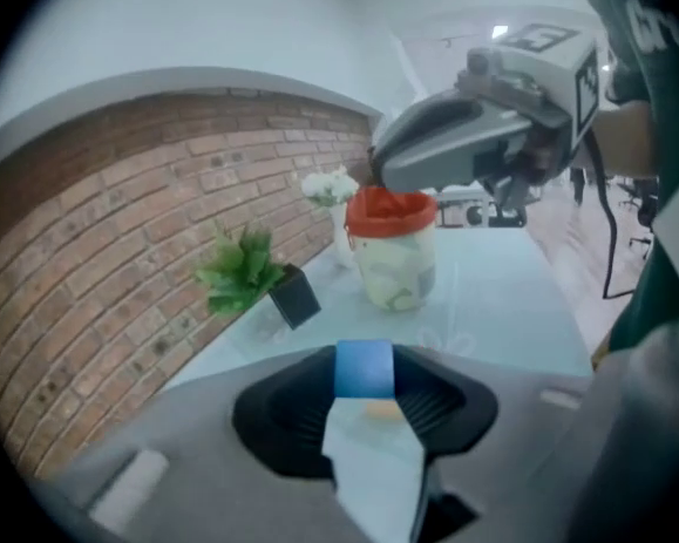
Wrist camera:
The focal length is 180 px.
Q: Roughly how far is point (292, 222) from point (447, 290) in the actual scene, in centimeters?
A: 59.7 centimeters.
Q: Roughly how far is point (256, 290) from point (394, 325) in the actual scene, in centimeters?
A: 26.8 centimeters.
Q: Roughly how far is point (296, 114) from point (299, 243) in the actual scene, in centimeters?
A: 58.0 centimeters.
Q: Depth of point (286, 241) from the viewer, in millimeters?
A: 676 millimeters.
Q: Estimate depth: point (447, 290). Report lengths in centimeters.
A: 36.9 centimeters.
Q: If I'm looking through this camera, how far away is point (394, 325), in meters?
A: 0.345 meters.
